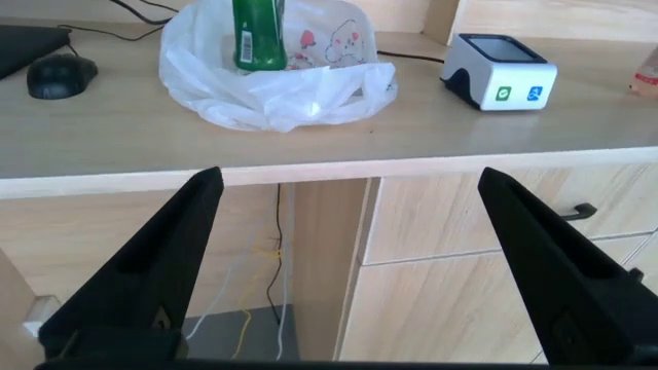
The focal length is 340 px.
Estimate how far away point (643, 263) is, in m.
0.591
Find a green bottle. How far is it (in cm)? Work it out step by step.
Pixel: (257, 33)
Opposite edges: (235, 36), (281, 35)
Size in the image = √((281 - 235)² + (36 - 35)²) = 46 px
True size ≈ 5.6 cm
Depth = focal length · true size / size in the image = 340 · 5.6 / 46 = 41.4 cm
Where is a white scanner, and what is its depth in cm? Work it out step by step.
Pixel: (502, 71)
Opposite edges: (446, 55), (549, 93)
Size in the image = √((549 - 446)² + (93 - 55)²) = 110 px
True size ≈ 14.1 cm
Depth = focal length · true size / size in the image = 340 · 14.1 / 110 = 43.6 cm
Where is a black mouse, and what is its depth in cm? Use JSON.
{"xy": [62, 75], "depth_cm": 36.9}
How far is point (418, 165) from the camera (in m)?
0.322
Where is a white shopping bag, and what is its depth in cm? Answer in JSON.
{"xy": [278, 87], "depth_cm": 25.3}
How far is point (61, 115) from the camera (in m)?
0.336
